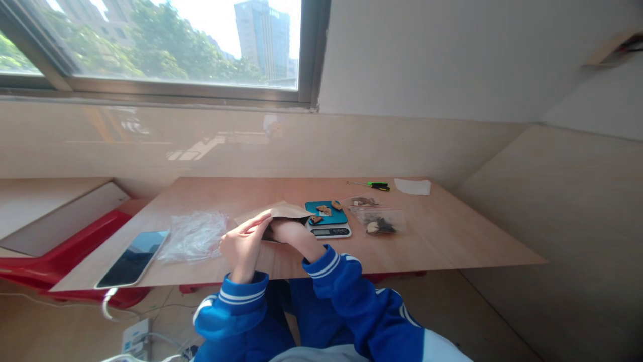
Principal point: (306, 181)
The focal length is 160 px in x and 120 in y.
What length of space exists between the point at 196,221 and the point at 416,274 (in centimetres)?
124.0

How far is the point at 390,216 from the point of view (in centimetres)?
54.9

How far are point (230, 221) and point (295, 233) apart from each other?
315 mm

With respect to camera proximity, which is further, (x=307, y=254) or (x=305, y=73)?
(x=305, y=73)

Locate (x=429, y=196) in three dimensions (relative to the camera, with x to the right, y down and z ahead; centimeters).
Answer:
(52.4, 8.3, 68.6)

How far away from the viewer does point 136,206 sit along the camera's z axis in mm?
798

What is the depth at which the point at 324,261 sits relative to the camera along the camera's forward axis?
26.7 centimetres

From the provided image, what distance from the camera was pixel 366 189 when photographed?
2.336 feet

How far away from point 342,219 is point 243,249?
13.50 inches

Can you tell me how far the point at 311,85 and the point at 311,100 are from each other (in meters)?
0.054

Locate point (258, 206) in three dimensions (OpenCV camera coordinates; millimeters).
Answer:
(-177, 119, 584)

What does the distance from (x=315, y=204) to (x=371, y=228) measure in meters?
0.207

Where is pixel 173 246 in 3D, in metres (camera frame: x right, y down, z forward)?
(-0.343, 0.218, 0.411)

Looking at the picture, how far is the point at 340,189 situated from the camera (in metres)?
0.708

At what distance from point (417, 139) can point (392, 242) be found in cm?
64.6

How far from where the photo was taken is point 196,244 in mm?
430

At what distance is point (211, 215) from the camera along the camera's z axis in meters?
0.525

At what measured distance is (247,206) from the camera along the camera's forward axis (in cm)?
58.1

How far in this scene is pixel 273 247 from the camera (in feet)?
1.490
